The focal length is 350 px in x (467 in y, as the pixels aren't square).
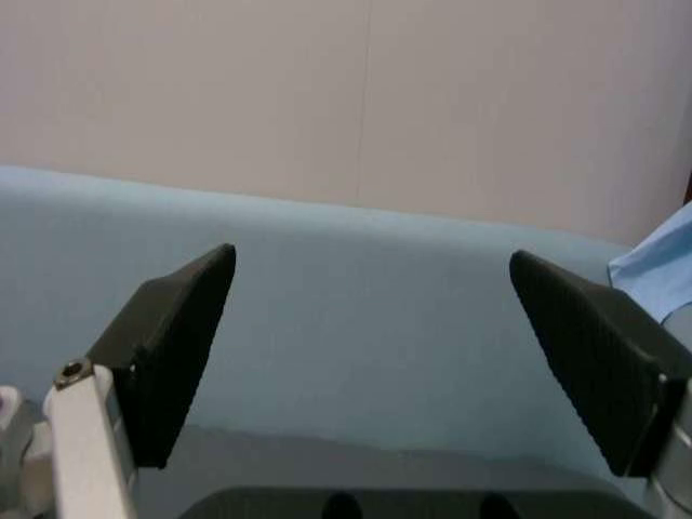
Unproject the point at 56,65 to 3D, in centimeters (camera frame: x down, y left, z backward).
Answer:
(-31.5, 61.6, -74.7)

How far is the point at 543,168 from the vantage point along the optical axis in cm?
77.2

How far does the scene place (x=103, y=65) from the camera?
745mm

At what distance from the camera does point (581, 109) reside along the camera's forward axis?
2.457 ft

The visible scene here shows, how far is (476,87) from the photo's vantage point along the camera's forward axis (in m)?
0.748

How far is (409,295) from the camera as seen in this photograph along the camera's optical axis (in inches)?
28.57

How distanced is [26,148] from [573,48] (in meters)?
1.204

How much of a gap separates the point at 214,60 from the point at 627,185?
0.930m

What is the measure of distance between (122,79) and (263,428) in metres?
0.651

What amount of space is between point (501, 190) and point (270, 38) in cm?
56.2

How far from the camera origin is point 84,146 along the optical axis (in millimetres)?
772

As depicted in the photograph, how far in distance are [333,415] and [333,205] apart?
13.67 inches

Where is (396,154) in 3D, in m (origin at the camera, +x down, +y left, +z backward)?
(-0.178, -0.119, -0.779)

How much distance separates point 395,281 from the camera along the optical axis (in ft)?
2.370

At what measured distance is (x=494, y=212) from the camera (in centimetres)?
79.2

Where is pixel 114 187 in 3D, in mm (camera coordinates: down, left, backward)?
(-117, 491, -745)

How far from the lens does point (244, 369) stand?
2.523ft

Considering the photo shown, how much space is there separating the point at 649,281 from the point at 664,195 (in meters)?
0.203
